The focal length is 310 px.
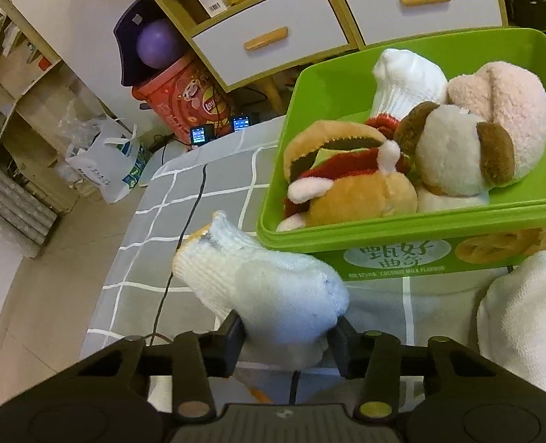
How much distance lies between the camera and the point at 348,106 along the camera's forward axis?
30.0 centimetres

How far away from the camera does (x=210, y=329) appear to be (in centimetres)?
22.5

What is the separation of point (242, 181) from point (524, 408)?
30.2 centimetres

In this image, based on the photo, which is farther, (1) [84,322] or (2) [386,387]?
(1) [84,322]

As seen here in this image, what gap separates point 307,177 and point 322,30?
2.185ft

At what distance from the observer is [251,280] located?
125mm

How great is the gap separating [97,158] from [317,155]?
4.158ft

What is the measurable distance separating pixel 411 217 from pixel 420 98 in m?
0.112

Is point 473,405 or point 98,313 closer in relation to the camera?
point 473,405

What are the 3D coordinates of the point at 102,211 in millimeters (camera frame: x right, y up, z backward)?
(-856, 62, -1388)

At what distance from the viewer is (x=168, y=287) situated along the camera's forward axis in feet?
0.907

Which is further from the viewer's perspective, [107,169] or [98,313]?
[107,169]

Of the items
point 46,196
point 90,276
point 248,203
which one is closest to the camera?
point 248,203

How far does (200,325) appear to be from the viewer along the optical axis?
0.759 feet

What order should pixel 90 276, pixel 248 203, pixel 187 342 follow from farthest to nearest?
pixel 90 276, pixel 248 203, pixel 187 342

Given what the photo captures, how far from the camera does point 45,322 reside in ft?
3.737

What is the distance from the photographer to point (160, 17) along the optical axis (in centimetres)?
75.1

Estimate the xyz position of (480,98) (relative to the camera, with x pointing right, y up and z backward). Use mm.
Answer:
(132, 83, -157)

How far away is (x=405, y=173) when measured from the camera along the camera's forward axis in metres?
0.162

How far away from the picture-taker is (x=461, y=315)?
0.479 feet

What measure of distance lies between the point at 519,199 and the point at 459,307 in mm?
91

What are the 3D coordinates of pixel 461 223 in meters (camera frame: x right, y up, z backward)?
(0.083, 0.000, -0.119)
